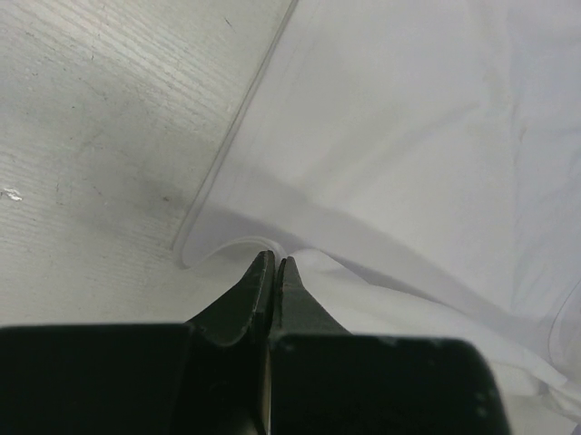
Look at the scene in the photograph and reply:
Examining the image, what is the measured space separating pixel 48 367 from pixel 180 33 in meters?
0.184

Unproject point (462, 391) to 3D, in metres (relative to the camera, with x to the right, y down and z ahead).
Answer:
(0.015, 0.014, 0.030)

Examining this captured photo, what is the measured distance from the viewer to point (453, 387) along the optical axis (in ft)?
0.098

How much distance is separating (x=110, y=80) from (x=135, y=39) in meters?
0.023

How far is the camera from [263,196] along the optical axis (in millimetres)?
226

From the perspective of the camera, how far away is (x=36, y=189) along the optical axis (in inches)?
6.84

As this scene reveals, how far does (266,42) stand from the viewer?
19.5 centimetres

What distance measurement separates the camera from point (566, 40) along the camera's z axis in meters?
0.291

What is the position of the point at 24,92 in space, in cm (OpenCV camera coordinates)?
(-12.0, -5.8, 15.9)

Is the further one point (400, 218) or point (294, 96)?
point (400, 218)

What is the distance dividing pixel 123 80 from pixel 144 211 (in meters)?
0.069

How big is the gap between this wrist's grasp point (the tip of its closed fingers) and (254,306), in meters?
0.060

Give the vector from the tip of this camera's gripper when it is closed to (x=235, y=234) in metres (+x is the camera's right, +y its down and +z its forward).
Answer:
(-0.029, -0.009, 0.077)

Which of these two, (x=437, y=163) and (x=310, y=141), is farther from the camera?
(x=437, y=163)

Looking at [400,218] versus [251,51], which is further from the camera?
[400,218]

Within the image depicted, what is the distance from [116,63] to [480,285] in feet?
1.184

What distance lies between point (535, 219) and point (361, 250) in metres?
0.213

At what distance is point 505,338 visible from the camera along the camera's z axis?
1.342ft

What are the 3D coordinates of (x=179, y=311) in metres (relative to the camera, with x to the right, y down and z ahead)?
(-0.070, 0.058, 0.228)

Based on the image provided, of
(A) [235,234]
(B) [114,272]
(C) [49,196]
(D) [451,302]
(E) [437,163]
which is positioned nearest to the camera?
(C) [49,196]

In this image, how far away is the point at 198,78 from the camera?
0.188 meters

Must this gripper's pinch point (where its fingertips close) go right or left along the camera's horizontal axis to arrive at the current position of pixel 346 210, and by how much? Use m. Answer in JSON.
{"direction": "right", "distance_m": 0.046}

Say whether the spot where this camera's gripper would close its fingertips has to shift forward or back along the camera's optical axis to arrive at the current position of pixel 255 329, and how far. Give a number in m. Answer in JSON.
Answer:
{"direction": "back", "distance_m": 0.073}

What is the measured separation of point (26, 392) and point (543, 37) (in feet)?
1.220

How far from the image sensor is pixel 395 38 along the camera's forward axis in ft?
0.745

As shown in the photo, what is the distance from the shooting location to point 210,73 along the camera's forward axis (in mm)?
189

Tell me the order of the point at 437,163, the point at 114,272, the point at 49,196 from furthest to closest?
the point at 437,163 > the point at 114,272 > the point at 49,196
